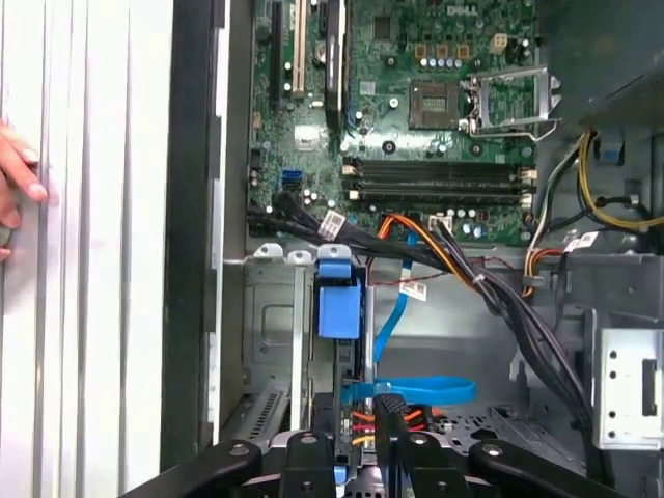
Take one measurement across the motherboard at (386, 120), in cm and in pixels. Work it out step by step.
True size ≈ 22.4 cm
Opposite edges: (251, 118), (515, 122)
Size in the image = √((515 - 251)² + (122 - 118)²) = 264 px
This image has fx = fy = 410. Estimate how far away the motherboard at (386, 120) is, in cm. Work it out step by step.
Depth = focal length × true size / size in the image = 410 × 22.4 / 264 = 34.8 cm
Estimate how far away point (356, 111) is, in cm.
35.7
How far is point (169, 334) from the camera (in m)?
0.20
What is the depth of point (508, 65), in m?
0.35
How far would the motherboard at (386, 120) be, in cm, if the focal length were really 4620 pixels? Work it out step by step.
Depth = focal length × true size / size in the image = 4620 × 22.4 / 264 = 392.0 cm
